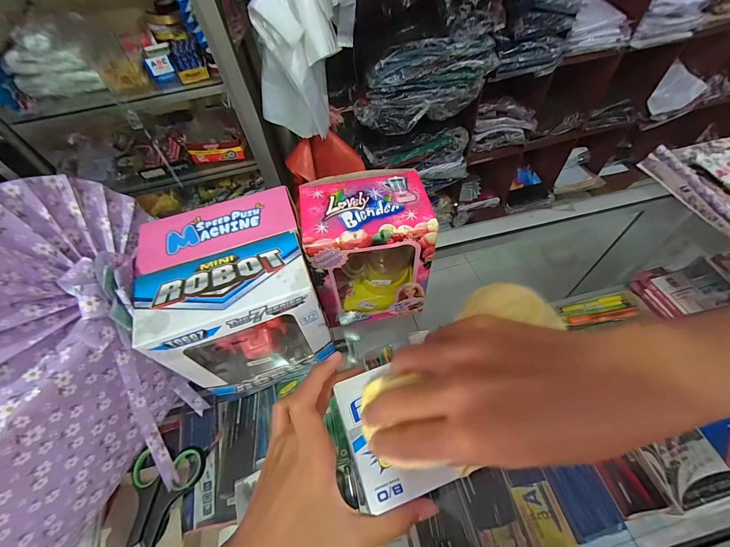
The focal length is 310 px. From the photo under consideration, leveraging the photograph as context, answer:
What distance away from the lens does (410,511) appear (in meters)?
0.207

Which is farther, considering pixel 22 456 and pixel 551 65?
pixel 551 65

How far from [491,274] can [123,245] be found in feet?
6.342

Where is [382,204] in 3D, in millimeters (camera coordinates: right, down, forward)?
(15, -58, 261)

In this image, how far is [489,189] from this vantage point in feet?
4.892

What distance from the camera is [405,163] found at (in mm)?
1091

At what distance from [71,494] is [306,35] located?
81.6cm

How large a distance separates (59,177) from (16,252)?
0.063 meters

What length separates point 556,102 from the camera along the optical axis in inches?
43.92

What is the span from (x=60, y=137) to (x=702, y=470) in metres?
1.632

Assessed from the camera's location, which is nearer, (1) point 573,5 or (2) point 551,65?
(1) point 573,5

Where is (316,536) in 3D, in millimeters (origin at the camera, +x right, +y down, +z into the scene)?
(-30, 162, 192)

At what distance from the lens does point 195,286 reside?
0.221 m

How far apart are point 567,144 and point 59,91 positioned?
5.518 ft

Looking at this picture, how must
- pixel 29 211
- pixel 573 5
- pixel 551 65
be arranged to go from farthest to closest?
pixel 551 65, pixel 573 5, pixel 29 211

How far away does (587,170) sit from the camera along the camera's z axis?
1.460 meters

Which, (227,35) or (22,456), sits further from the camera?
(227,35)

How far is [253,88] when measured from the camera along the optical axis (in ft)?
3.423

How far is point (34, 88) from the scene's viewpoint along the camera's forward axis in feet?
2.396

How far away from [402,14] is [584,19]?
20.55 inches

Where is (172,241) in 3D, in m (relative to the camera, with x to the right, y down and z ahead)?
(-0.159, -0.027, 0.257)

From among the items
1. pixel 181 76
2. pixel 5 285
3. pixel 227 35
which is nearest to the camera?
pixel 5 285

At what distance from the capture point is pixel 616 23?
909 mm
